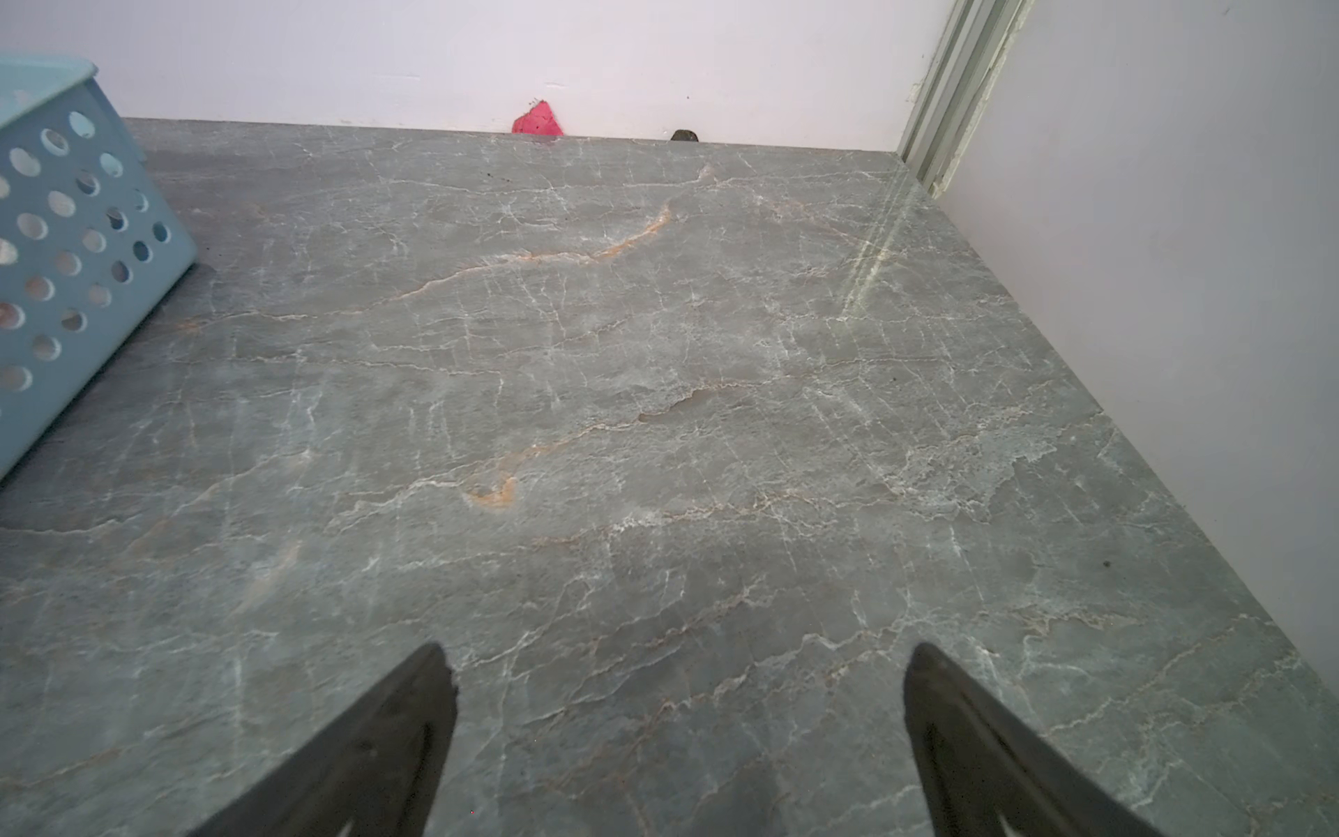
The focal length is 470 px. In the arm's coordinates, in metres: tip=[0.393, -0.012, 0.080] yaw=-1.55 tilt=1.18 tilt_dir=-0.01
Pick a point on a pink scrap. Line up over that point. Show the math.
Pink scrap: pixel (538, 119)
Spot straight below the gripper: (659, 733)
Gap right in the image ≈ -0.104 m
Gap up in the image ≈ 0.369 m
Image right, in the arm's axes = (cos(yaw), sin(yaw)) = (cos(-1.55), sin(-1.55)) = (0.021, -1.000)
Image up, in the arm's axes = (-sin(yaw), cos(yaw)) = (1.000, 0.021)
Move = gap right × image right + gap up × image up = -0.104 × (0.021, -1.000) + 0.369 × (1.000, 0.021) = (0.367, 0.112) m
Goal = tip + move = (0.393, -0.012) + (0.367, 0.112) = (0.760, 0.100) m
Distance to move = √(0.367² + 0.112²) = 0.384 m
Lined up before the move (within 0.02 m)? 0.384 ≥ 0.02, so no
